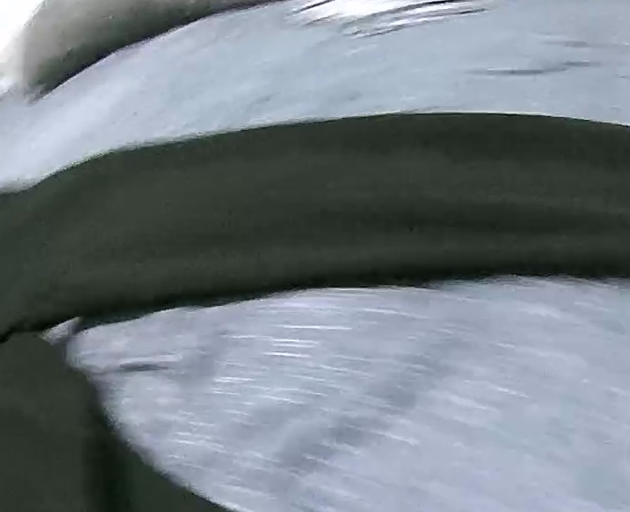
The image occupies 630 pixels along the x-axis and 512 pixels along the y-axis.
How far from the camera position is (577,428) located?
209 mm

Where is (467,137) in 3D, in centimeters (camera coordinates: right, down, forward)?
(10.0, -8.6, 37.5)

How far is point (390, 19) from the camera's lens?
706 mm

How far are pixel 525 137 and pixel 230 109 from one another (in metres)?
0.35

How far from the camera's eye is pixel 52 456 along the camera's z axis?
284 millimetres

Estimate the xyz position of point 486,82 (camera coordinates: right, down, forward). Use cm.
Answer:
(14.9, -17.1, 49.6)

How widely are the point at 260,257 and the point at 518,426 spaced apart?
19.8 centimetres

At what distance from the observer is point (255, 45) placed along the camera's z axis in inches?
30.77

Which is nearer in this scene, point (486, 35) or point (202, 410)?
point (202, 410)

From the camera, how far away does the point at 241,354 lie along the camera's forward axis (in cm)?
31.5

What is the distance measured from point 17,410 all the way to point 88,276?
11.4cm

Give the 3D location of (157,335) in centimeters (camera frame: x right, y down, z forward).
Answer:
(-10.3, 4.6, 35.3)

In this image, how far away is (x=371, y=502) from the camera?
0.22 metres

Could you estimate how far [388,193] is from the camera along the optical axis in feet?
1.17

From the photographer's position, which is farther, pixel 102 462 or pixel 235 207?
pixel 235 207

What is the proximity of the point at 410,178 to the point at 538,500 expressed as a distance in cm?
22.9

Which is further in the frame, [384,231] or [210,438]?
[384,231]

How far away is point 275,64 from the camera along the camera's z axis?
0.69 metres

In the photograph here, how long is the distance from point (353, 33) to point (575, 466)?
653 millimetres

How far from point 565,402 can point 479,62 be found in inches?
16.48

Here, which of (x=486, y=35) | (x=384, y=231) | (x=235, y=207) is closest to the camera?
(x=384, y=231)

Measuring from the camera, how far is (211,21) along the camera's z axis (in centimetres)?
97.0

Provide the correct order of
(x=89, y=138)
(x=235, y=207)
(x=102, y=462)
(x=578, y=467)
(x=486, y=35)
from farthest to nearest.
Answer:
(x=89, y=138), (x=486, y=35), (x=235, y=207), (x=102, y=462), (x=578, y=467)
